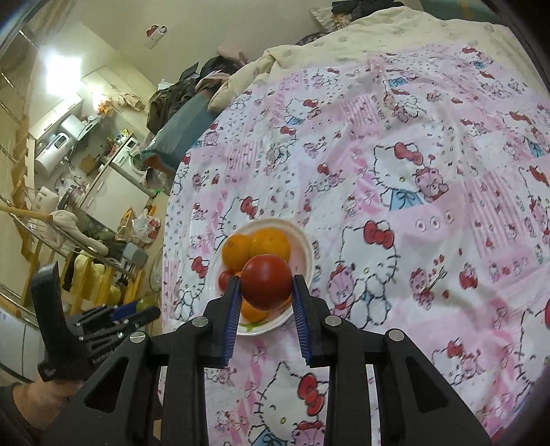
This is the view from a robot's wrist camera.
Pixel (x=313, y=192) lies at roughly 35.0 centimeters from the camera.
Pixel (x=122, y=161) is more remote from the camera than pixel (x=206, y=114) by 142.5 centimeters.
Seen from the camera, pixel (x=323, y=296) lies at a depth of 25.6 centimeters.
